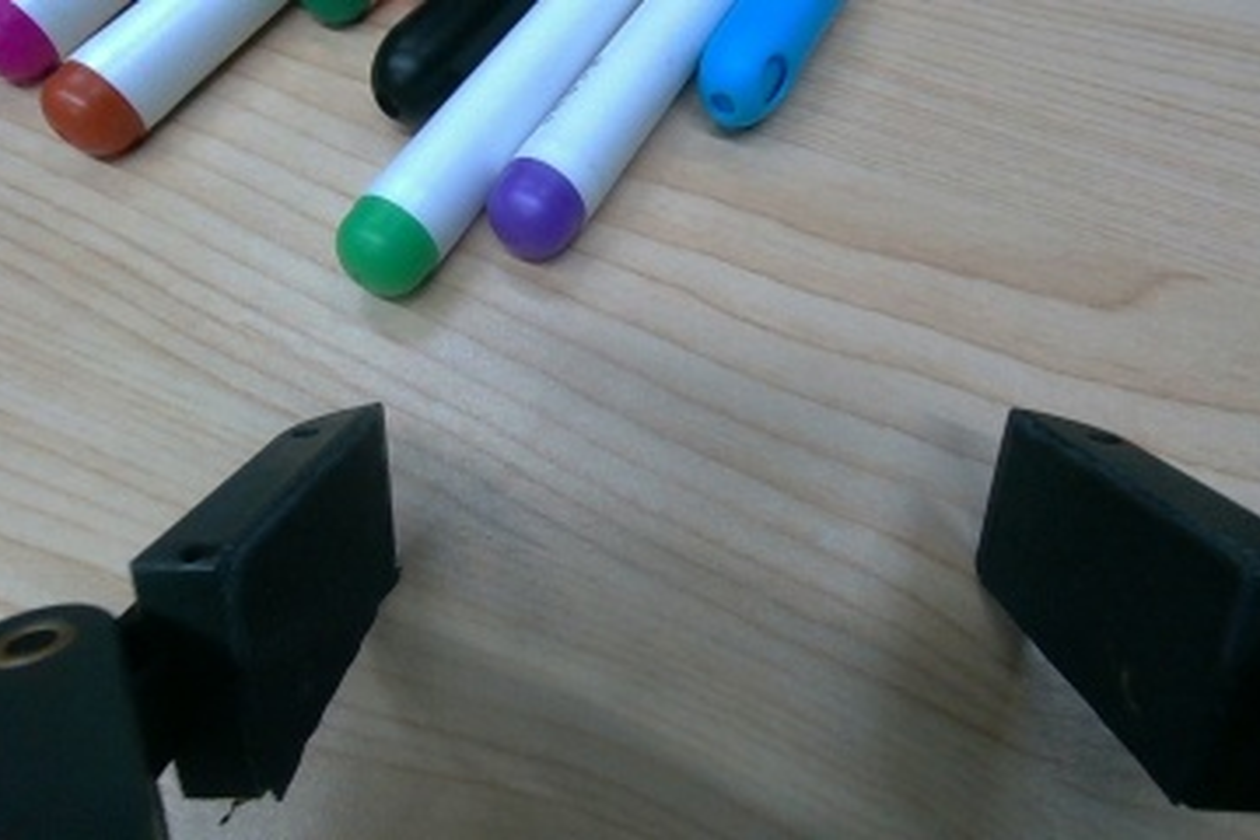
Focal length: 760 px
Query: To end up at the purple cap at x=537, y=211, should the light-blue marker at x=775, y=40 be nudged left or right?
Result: left
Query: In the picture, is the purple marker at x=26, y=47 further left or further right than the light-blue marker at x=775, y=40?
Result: left
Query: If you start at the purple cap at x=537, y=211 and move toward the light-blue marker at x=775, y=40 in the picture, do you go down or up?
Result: up
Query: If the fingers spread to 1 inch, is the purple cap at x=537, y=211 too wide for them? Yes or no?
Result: no
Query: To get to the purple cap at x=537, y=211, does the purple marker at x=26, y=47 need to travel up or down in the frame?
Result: down
